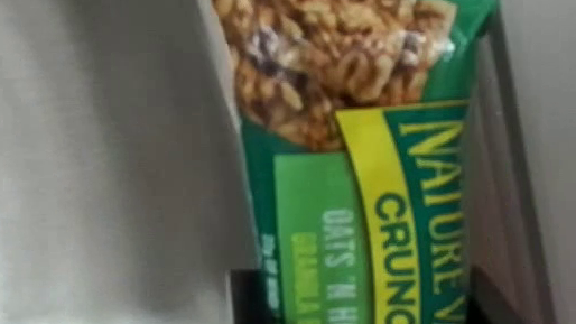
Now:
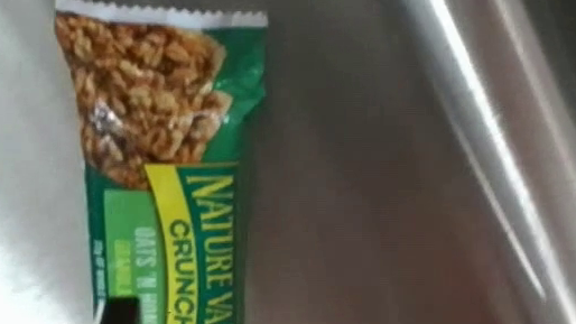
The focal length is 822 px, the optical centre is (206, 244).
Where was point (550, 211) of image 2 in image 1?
hidden
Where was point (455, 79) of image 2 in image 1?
out of view
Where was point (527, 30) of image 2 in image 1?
out of view
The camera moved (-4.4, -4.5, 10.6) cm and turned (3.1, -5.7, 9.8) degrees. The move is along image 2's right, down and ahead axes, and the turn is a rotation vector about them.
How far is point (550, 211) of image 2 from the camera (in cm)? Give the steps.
Same point in image 1: hidden, so can't triangulate
Estimated depth ≈ 22.8 cm
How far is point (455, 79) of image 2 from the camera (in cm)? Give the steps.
Same point in image 1: out of view, so can't triangulate
Estimated depth ≈ 21.6 cm
